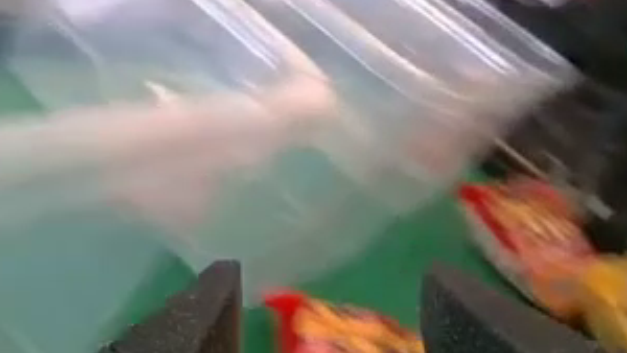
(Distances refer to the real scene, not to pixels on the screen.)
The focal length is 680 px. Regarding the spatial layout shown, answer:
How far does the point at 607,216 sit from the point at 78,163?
67.9 cm

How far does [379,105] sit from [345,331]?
0.345 feet

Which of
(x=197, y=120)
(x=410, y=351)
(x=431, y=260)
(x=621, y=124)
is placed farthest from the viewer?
(x=621, y=124)

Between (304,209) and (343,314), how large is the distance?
0.169ft

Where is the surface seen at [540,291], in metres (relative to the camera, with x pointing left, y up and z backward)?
(-0.166, -0.085, -0.511)

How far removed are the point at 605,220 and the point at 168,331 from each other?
0.698m

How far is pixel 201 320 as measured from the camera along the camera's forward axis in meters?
0.081

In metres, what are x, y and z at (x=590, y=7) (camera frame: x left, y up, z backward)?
(-0.227, 0.140, -0.570)

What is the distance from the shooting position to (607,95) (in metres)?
0.662

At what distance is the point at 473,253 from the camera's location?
53.7 centimetres

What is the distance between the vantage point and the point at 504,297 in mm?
92

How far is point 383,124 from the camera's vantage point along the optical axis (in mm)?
268

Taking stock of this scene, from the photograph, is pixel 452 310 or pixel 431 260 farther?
pixel 431 260

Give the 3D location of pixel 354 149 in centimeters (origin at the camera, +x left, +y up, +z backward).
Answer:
(-1.7, 1.1, -28.9)

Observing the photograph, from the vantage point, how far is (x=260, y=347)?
1.020 feet

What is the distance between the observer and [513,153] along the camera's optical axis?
78.8cm

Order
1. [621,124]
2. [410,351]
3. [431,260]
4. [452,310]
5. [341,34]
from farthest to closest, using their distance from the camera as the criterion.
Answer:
[621,124] → [431,260] → [410,351] → [341,34] → [452,310]

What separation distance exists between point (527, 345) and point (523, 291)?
1.526 ft

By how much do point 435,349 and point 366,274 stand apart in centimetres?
32.5

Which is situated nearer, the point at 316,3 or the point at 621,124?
the point at 316,3

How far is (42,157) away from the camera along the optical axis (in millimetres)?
106

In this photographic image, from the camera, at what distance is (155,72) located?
221 millimetres
